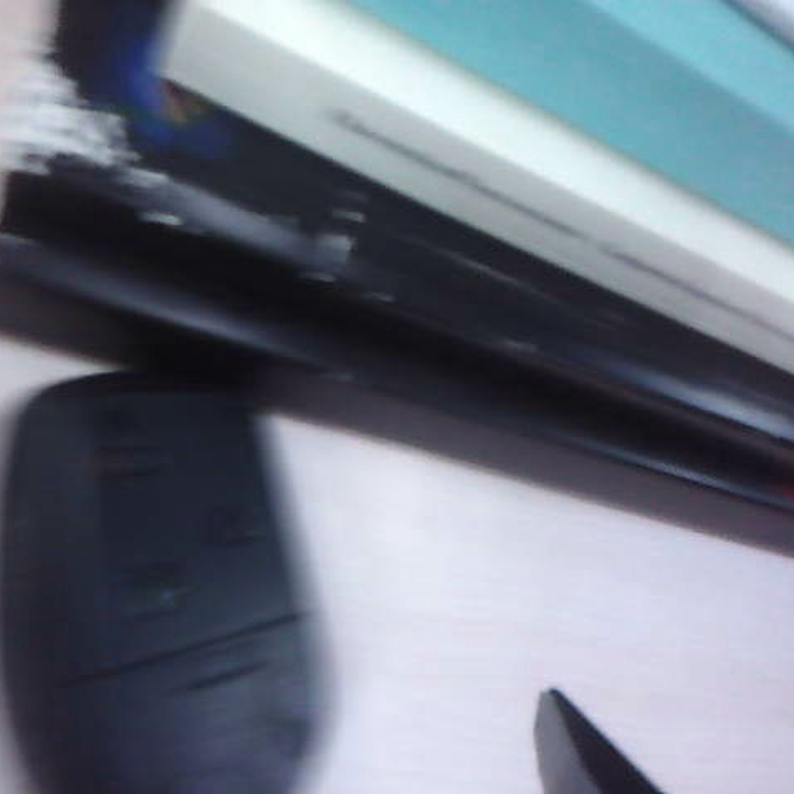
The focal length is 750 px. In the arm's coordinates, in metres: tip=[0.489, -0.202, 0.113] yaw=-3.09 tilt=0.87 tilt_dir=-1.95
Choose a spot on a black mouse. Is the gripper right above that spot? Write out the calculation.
Black mouse: at (161, 677)
Going straight down, the gripper lands at: (169, 674)
Offset right in the picture ≈ -0.002 m
Offset up in the picture ≈ 0.000 m
Picture right, in the arm's axes = (cos(yaw), sin(yaw)) = (cos(-3.09), sin(-3.09)) = (-0.999, -0.052)
Picture up, in the arm's axes = (-sin(yaw), cos(yaw)) = (0.052, -0.999)
Move = offset right × picture right + offset up × picture up = -0.002 × (-0.999, -0.052) + 0.000 × (0.052, -0.999) = (0.002, 0.000) m
New position = tip + move = (0.489, -0.202) + (0.002, 0.000) = (0.491, -0.202) m
Length of the move = √(0.002² + 0.000²) = 0.002 m
Lined up (within 0.02 m)? 0.002 < 0.02, so yes
